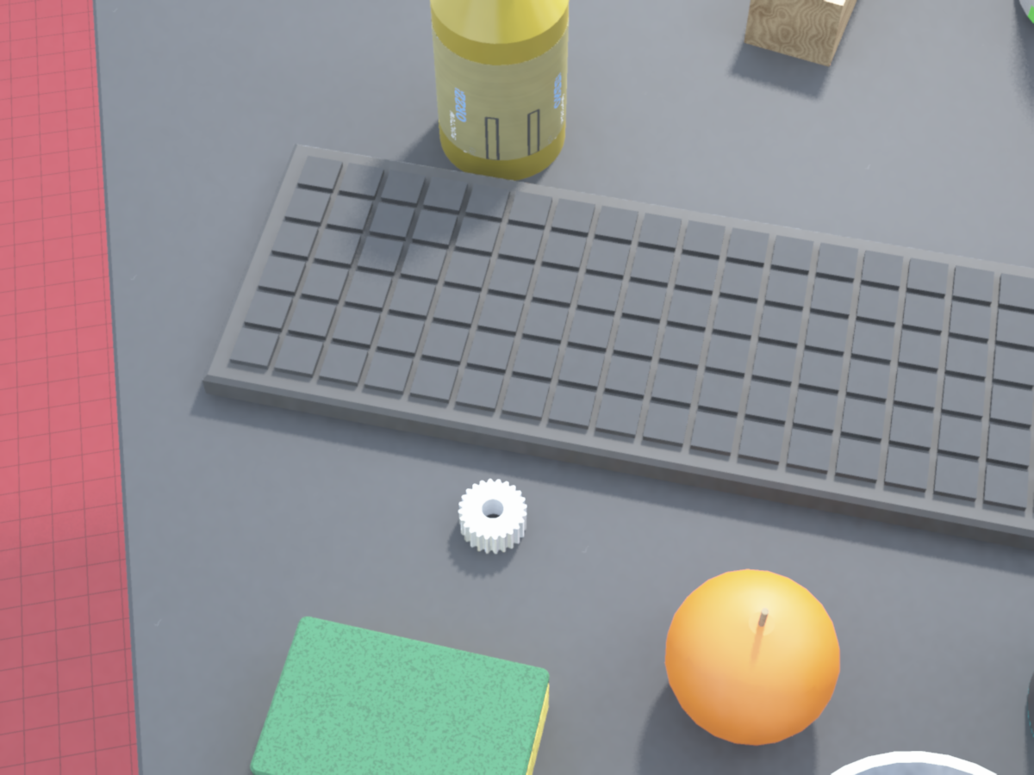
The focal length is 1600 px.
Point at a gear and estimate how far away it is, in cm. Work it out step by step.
Position in the image: (493, 504)
Opposite edges: (492, 482), (492, 550)
Span in the image = 550 - 482 = 68 px
Physical span ~ 2.7 cm
Depth = focal length * physical span / span in the image = 1600 * 2.7 / 68 = 63.5 cm
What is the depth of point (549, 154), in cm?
72.0
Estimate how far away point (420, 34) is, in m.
0.771
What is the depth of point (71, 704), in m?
1.584
